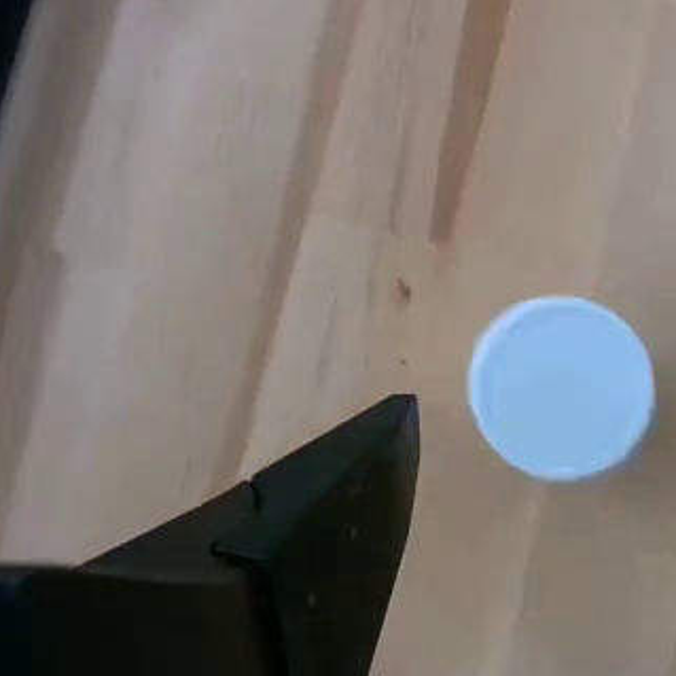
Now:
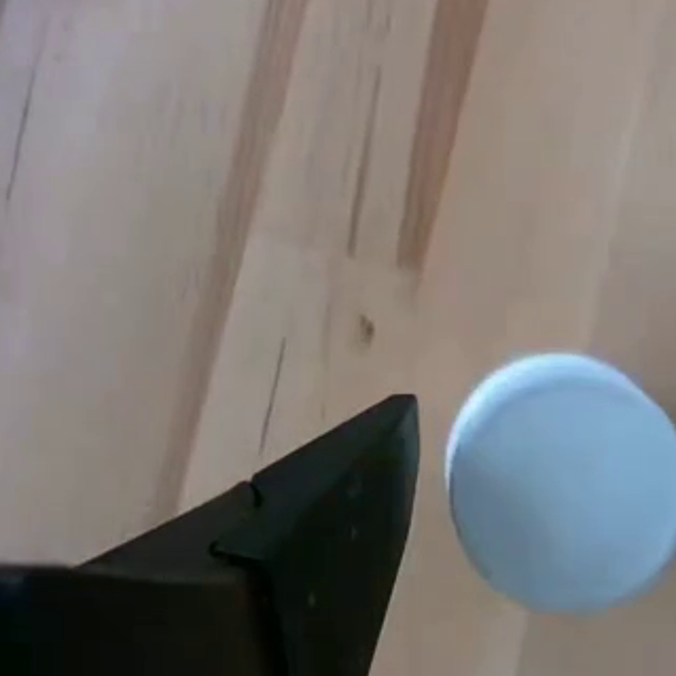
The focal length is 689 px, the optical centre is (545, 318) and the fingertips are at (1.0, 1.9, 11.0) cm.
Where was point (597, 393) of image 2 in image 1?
[585, 323]
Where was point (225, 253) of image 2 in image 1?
[288, 229]
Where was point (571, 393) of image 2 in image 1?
[565, 323]
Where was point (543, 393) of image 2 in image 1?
[543, 324]
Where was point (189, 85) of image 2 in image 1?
[261, 89]
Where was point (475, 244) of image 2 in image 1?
[495, 221]
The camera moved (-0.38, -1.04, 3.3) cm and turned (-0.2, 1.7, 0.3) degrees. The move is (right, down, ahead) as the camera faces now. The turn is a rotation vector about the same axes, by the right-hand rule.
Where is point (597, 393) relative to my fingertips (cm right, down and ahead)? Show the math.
In image 1: (585, 323)
Lens distortion: small
Without the rotation = (585, 323) rotated by (0.2, -1.7, -0.3) degrees = (565, 320)
Parallax in y = 320 - 393 = -73 px
Pixels from centre = 320 - 318 = 2 px
Depth = (focal length × move down - pixels from centre × move ahead) / parallax = (689 × (-1.04) - 2 × 3.3) / (-73) = (-716.56 - 6.6) / (-73) = -723.16 / (-73) = 9.9 cm
Right of the camera = (x - centre x) × depth / focal length = (597 - 545) × 9.9 / 689 = 0.7 cm
Down from the camera = (y - centre y) × depth / focal length = (393 - 318) × 9.9 / 689 = 1.1 cm
From the fingertips = (right, down, depth) - fingertips = (0.7, 1.1, 9.9) - (1.0, 1.9, 11.0) = (-0.3, -0.8, -1.1) cm
Between the fingers? maybe
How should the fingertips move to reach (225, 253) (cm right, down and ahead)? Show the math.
In image 1: (288, 229)
Lens distortion: small
Without the rotation = (288, 229) rotated by (0.2, -1.7, -0.3) degrees = (264, 227)
Parallax in x = 264 - 225 = 39 px
Pixels from centre = 264 - 545 = -281 px
Depth = (focal length × move right - pixels from centre × move ahead) / parallax = (689 × (-0.38) - (-281) × 3.3) / 39 = (-261.82 - (-927.3)) / 39 = 665.48 / 39 = 17.1 cm
Right of the camera = (x - centre x) × depth / focal length = (225 - 545) × 17.1 / 689 = -7.9 cm
Down from the camera = (y - centre y) × depth / focal length = (253 - 318) × 17.1 / 689 = -1.6 cm
From the fingertips = (right, down, depth) - fingertips = (-7.9, -1.6, 17.1) - (1.0, 1.9, 11.0) = (-8.9, -3.5, 6.1) cm
Between the fingers? no
